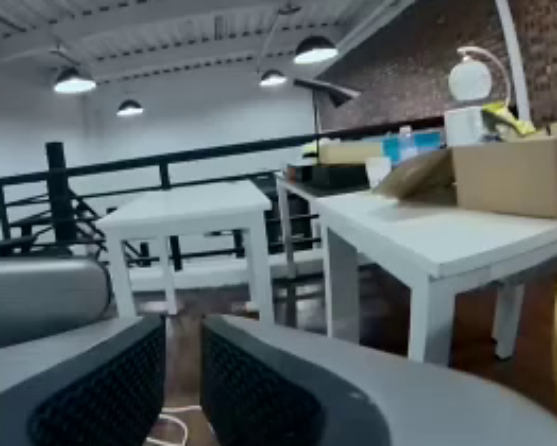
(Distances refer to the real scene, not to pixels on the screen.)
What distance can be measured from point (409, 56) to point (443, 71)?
66.7 centimetres

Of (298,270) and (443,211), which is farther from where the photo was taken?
(298,270)

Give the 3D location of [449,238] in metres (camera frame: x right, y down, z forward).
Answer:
(0.283, 0.032, 0.539)

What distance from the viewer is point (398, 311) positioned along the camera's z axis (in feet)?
5.830

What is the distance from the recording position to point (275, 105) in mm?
5550

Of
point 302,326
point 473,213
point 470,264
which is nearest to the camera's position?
point 470,264

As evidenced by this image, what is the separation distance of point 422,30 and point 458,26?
628 mm

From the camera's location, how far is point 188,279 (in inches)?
90.25

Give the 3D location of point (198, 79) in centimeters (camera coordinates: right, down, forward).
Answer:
(-133.8, -255.8, 520.1)

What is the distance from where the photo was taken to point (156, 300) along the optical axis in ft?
6.920

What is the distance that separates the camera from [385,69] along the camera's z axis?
4.387 m

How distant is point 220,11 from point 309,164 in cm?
310.6

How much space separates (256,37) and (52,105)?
3848mm

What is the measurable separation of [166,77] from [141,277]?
13.912ft

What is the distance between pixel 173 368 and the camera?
1393 millimetres

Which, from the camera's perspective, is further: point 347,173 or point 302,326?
point 302,326

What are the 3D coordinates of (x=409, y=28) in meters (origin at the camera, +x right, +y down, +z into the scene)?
(1.755, -2.284, 3.577)

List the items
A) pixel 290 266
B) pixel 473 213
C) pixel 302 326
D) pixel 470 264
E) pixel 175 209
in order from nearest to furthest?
pixel 470 264, pixel 473 213, pixel 175 209, pixel 302 326, pixel 290 266

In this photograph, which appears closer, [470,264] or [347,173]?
[470,264]

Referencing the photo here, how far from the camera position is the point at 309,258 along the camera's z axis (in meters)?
2.439

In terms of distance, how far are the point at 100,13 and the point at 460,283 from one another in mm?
4485

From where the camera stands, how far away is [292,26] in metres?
4.991

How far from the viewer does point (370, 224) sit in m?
0.695
